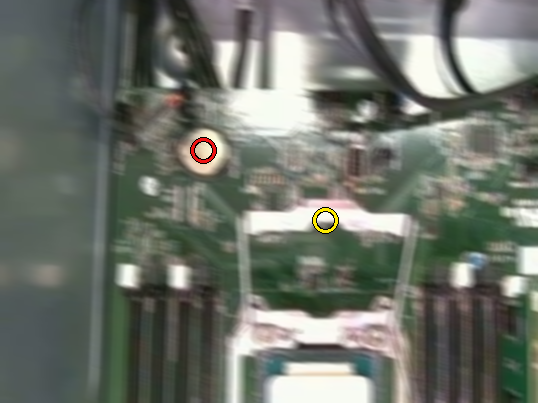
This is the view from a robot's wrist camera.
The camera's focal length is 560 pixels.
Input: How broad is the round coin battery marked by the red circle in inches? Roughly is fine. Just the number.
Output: 1
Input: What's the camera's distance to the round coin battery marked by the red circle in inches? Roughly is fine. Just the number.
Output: 9
